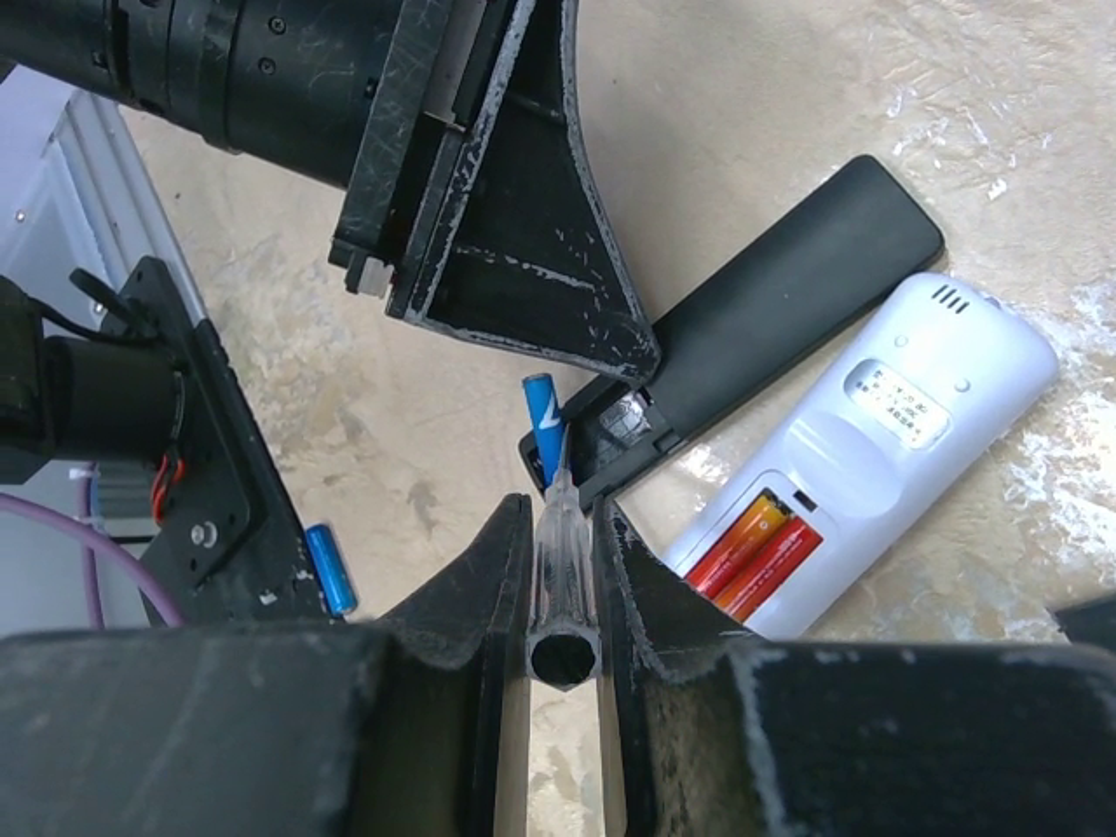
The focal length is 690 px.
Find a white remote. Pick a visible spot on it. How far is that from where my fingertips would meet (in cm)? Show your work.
Where the fingertips would meet: at (565, 511), depth: about 14.9 cm
White remote: at (907, 410), depth: about 17.5 cm
Forward = object depth - fingertip depth = 17.5 - 14.9 = 2.6 cm
Right of the fingertips: about 8.8 cm
Down from the fingertips: about -2.3 cm
Total distance = sqrt(forward^2 + right^2 + down^2) = sqrt(2.6^2 + 8.8^2 + (-2.3)^2) = 9.5 cm
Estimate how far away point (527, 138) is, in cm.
17.3
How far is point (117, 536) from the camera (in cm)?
41.8
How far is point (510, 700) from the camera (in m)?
0.080
